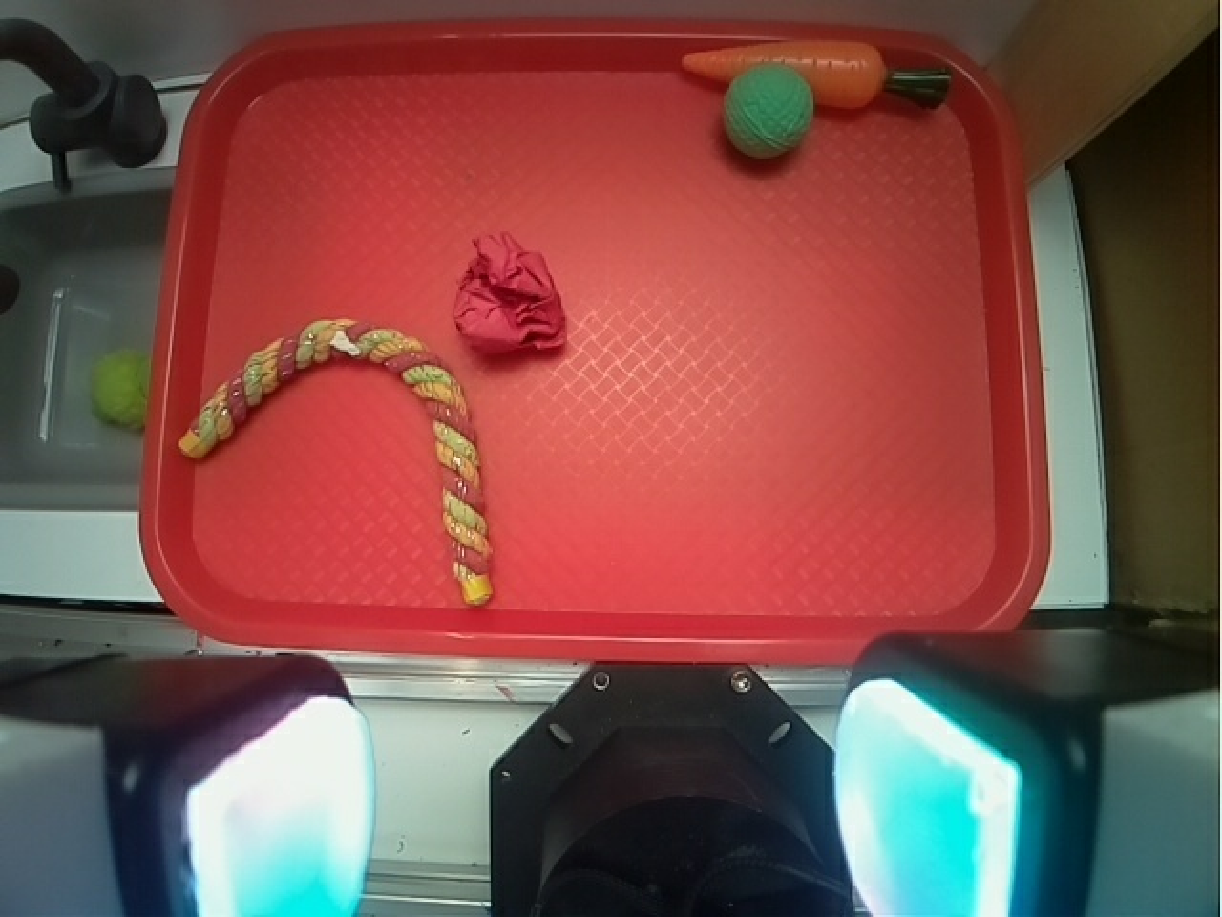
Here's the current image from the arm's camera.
1. Is the ball's width bigger than 3 cm?
[A] No
[B] Yes
B
2. what is distance between the ball near column 768, row 111 and the carrot near column 812, row 73
[A] 14.0 cm
[B] 28.0 cm
[C] 3.5 cm
[D] 7.0 cm
C
